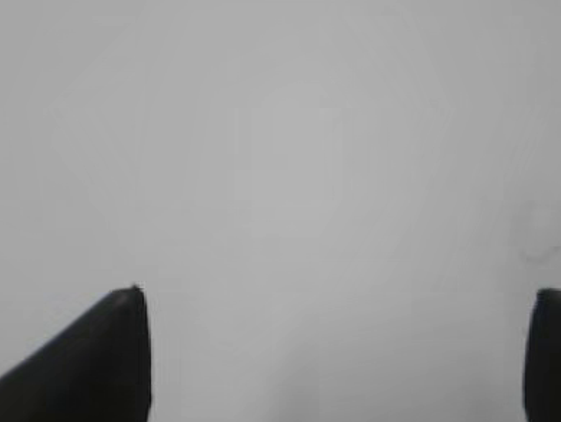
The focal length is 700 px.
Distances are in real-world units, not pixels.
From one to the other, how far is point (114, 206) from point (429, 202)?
0.13 metres

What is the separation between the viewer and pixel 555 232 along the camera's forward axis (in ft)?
0.93

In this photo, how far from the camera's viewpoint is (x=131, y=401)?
0.370 feet

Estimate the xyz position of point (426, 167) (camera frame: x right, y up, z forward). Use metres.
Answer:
(0.060, 0.018, 0.286)

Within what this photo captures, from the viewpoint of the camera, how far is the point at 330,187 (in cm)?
28.7

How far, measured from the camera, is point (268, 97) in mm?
296

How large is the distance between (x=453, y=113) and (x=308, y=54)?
0.219ft

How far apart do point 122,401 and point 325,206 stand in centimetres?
18.4

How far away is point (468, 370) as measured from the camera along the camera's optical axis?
0.28 meters

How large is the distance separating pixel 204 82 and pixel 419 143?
0.09 metres

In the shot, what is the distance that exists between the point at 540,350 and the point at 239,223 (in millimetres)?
188

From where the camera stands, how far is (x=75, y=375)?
0.304ft

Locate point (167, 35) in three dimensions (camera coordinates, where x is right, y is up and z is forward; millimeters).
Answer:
(-49, 76, 305)

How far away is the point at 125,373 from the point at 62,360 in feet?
0.05

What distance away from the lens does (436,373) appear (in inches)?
10.90

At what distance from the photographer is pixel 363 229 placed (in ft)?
0.93

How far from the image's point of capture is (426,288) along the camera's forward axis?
278mm

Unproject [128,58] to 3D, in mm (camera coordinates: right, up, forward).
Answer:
(-65, 66, 304)
